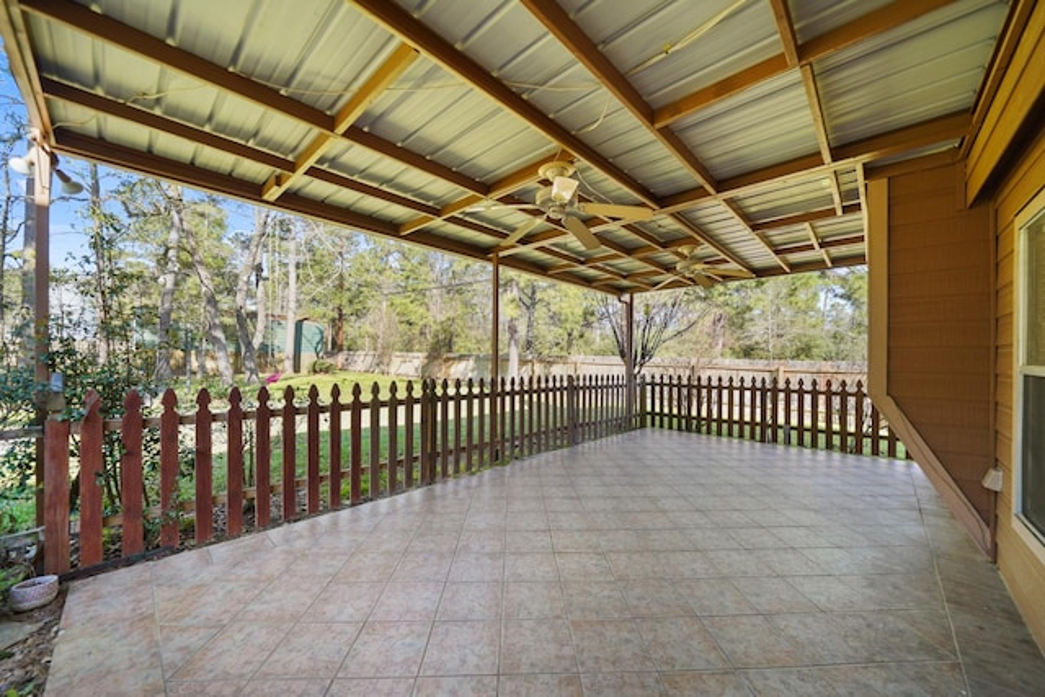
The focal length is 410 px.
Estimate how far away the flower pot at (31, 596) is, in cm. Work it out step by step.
Edges: (8, 601), (59, 586)
True size ≈ 26.9 cm
Apparent size = sqrt((59 - 8)^2 + (601 - 586)^2) = 53 px
Distance = focal length * true size / apparent size = 410 * 26.9 / 53 = 208.1 cm
